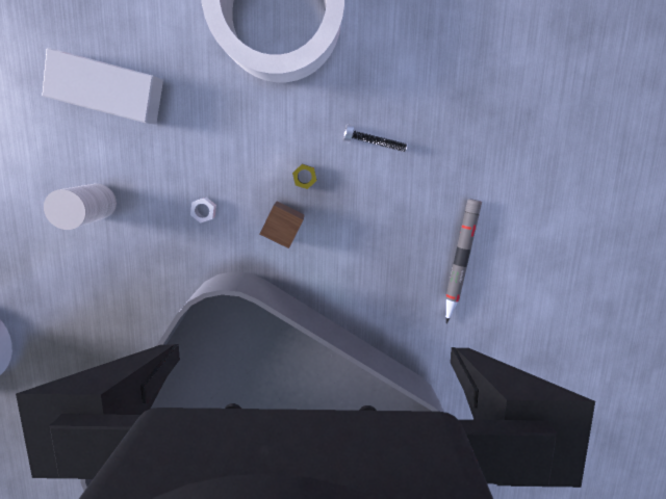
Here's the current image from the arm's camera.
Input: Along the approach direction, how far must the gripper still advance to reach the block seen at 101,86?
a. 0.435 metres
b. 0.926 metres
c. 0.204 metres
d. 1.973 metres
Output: c
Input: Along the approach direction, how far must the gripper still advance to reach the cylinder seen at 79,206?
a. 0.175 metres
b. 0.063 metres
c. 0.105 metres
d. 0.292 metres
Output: a
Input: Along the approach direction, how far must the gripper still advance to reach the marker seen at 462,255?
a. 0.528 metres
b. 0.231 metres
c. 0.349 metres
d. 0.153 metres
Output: b
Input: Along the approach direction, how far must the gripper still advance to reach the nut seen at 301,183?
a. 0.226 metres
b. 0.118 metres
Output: a
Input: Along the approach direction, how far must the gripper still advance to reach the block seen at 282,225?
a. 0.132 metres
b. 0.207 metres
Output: b
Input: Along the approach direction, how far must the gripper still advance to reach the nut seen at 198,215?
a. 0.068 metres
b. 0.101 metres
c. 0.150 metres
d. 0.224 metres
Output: d
